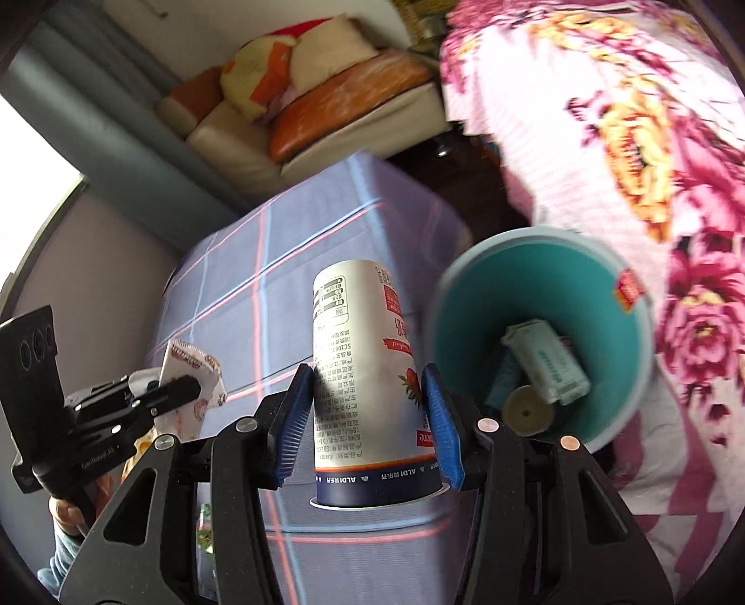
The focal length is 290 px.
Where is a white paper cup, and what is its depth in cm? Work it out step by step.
Position in the image: (358, 317)
Opposite edges: (314, 384), (418, 384)
Size in pixels = 418 − 314 = 104 px
True size ≈ 4.3 cm
Distance = focal length × true size / size in pixels = 290 × 4.3 / 104 = 12.0 cm
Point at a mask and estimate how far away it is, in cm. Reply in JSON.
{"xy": [186, 361], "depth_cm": 16.2}
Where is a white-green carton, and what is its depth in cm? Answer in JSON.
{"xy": [545, 363], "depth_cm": 33.4}
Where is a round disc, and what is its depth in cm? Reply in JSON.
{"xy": [526, 412], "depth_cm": 32.2}
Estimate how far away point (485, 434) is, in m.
0.073
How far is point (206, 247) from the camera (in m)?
0.538
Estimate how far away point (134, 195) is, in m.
0.614
